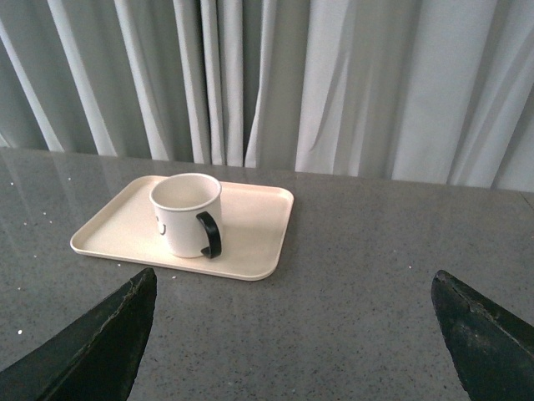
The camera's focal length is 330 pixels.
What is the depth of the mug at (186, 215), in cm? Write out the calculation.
True size: about 11.7 cm
Opposite edges: (185, 174), (187, 257)
Apparent size = sqrt((187 - 185)^2 + (257 - 174)^2) = 83 px
Distance = focal length * true size / apparent size = 330 * 11.7 / 83 = 46.5 cm
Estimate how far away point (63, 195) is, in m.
0.610
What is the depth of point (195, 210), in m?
0.404
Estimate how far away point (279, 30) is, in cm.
53.9
